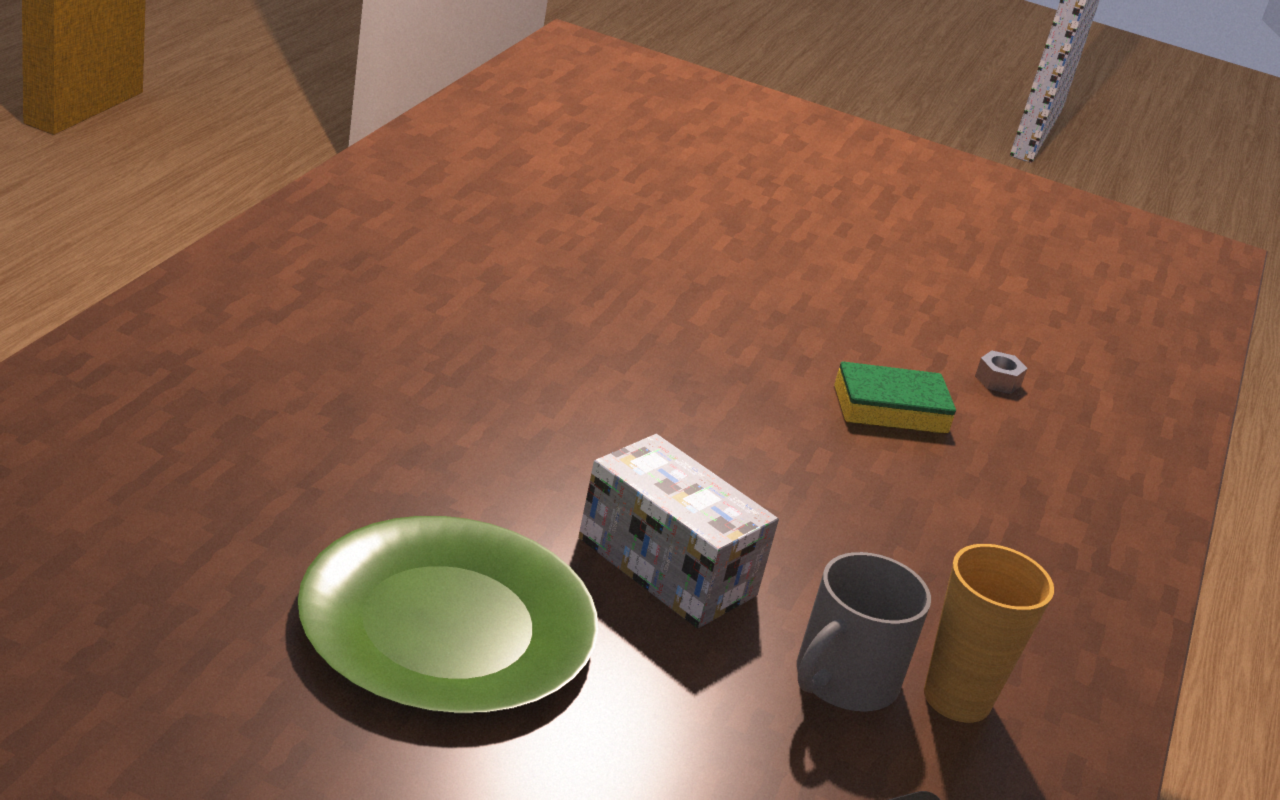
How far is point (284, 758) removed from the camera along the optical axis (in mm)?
1043

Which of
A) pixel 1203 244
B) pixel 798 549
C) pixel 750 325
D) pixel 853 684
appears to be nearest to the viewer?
pixel 853 684

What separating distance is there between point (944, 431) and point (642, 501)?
0.39 m

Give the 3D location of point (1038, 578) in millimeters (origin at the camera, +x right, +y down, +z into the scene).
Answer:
(272, 122, 1163)

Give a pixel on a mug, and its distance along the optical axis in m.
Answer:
[856,642], 1.145 m

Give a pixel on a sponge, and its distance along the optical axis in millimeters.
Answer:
(894,397), 1491 millimeters

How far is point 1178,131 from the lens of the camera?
4.79 m

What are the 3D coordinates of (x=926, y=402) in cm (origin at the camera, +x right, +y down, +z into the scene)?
(25.1, 0.2, 149.4)

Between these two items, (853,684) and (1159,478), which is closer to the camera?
(853,684)

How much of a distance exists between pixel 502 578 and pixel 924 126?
3.47m

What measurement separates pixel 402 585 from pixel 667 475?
0.679 ft

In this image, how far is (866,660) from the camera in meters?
1.15

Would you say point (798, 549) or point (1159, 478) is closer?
point (798, 549)

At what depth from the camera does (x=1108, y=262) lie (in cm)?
187.5

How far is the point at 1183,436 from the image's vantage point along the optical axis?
1.58m

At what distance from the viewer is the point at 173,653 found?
1101 millimetres

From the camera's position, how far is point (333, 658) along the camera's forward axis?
1102 mm

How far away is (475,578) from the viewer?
1.21m

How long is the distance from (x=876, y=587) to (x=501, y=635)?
26.7 centimetres
